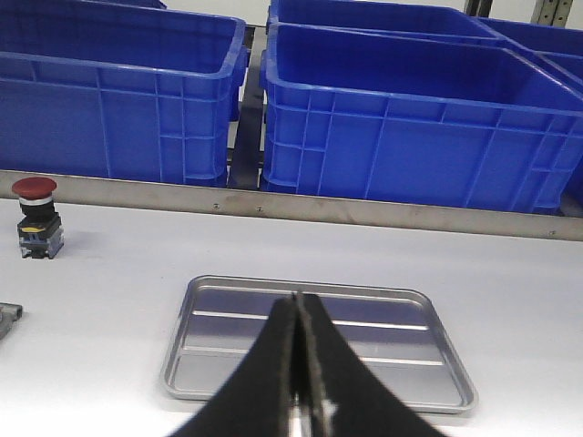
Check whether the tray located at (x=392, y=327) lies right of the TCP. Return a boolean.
true
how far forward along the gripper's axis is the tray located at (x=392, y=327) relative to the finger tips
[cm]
25.3 centimetres
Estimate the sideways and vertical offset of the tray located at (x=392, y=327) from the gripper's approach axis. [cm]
right by 9.0 centimetres, down by 17.7 centimetres
